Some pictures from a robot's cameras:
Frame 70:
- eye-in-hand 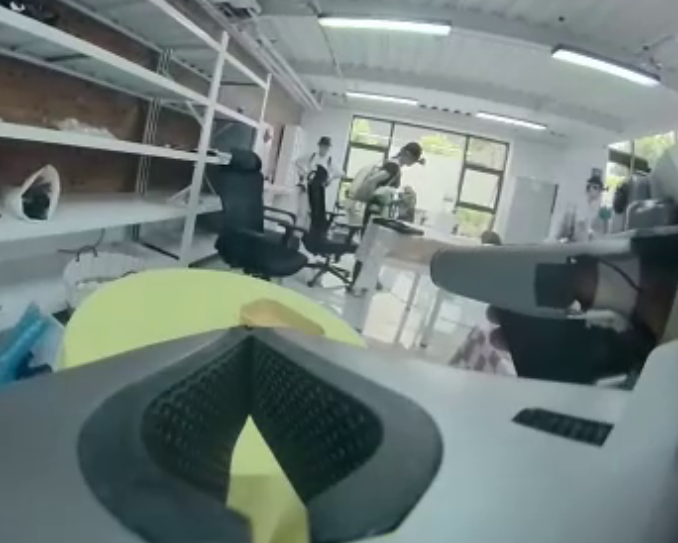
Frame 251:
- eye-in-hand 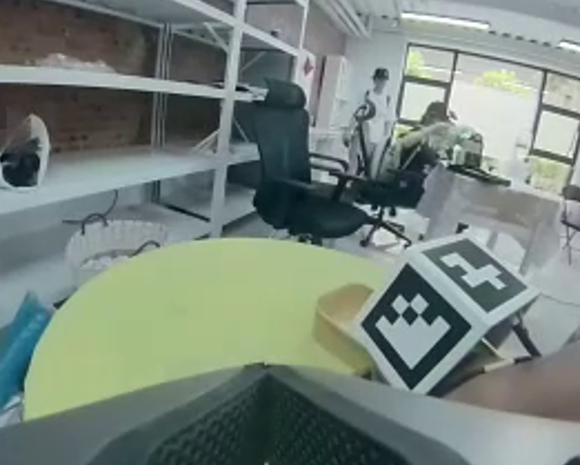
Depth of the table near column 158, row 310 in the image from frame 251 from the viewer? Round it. 0.4 m.
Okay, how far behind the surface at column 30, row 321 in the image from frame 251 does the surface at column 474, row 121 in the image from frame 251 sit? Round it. 4.7 m.
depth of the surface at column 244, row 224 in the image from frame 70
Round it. 2.1 m.
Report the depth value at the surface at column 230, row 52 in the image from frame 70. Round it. 2.8 m.
